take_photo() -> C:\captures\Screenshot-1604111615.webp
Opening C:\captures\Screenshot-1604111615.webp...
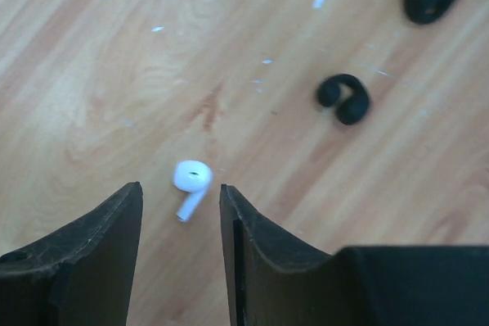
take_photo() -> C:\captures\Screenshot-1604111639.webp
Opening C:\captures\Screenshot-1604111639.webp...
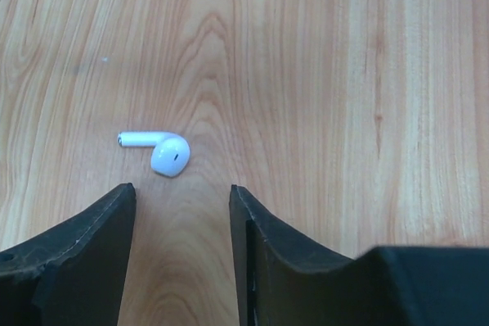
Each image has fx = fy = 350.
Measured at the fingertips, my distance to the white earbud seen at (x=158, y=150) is two centimetres.
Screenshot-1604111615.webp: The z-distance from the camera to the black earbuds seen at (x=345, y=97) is eighteen centimetres.
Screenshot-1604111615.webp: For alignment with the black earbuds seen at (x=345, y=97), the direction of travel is right.
